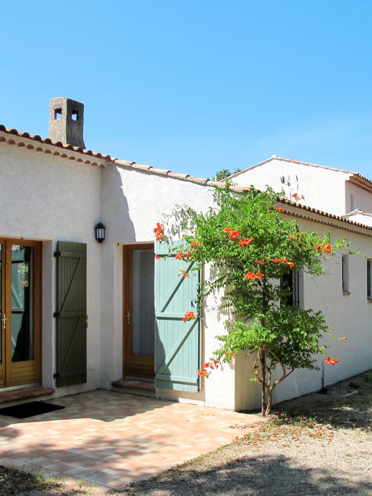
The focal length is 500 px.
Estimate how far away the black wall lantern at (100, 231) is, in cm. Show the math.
Edge pixels: (100, 222), (100, 243)
Physical size ≈ 35.7 cm
Size in the image = 243 - 222 = 21 px
Distance from the camera = focal length * physical size / size in the image = 500 * 35.7 / 21 = 850.0 cm
